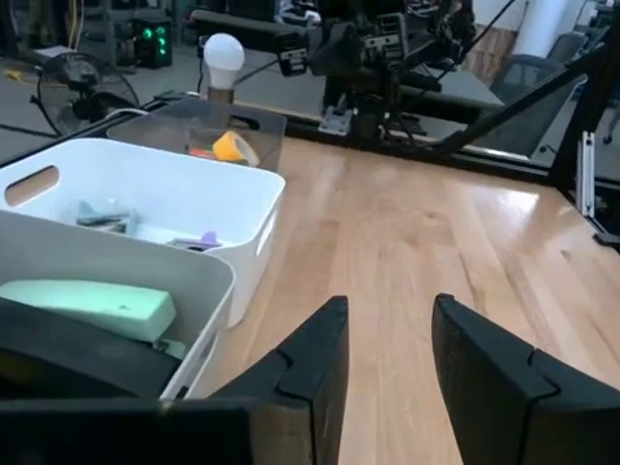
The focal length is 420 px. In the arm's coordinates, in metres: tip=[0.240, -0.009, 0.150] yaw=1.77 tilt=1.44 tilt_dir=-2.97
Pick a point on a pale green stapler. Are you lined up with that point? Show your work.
Pale green stapler: at (80, 304)
Going straight down, the gripper lands: below the picture
Gap right in the picture ≈ -0.148 m
Gap up in the picture ≈ 0.104 m
Picture right, in the arm's axes = (cos(yaw), sin(yaw)) = (cos(1.77), sin(1.77)) = (-0.198, 0.980)
Picture up, in the arm's axes = (-sin(yaw), cos(yaw)) = (-0.980, -0.198)
Move = gap right × picture right + gap up × picture up = -0.148 × (-0.198, 0.980) + 0.104 × (-0.980, -0.198) = (-0.073, -0.166) m
New position = tip + move = (0.240, -0.009) + (-0.073, -0.166) = (0.167, -0.175) m
Length of the move = √((-0.073)² + (-0.166)²) = 0.181 m
Lined up (within 0.02 m)? 0.181 ≥ 0.02, so no
